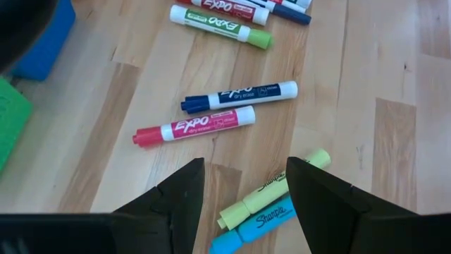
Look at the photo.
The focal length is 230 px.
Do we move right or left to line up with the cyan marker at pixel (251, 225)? right
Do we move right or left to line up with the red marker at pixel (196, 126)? left
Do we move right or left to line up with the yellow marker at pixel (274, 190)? right
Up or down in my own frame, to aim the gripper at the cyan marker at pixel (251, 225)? down
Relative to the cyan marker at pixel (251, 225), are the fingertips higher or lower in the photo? Higher.
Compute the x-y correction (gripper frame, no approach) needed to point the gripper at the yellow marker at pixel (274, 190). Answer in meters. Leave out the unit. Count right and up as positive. [0.033, -0.068]
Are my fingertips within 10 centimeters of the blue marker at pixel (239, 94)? No.
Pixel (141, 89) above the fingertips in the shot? Yes.
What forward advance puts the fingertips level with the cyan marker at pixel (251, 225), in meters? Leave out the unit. 0.062
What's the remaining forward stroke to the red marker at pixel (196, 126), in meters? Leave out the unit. 0.112
